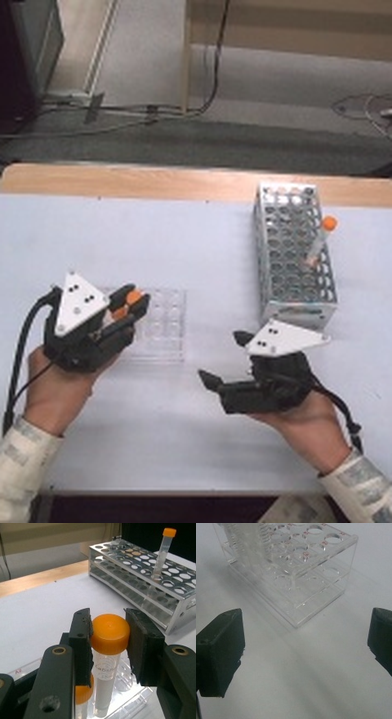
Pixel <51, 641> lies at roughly 27.5 centimeters from the camera.
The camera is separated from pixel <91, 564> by 41.4 centimeters.
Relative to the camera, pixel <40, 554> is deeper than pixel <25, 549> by 84.5 centimeters.
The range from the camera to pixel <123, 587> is 36.0 centimeters.
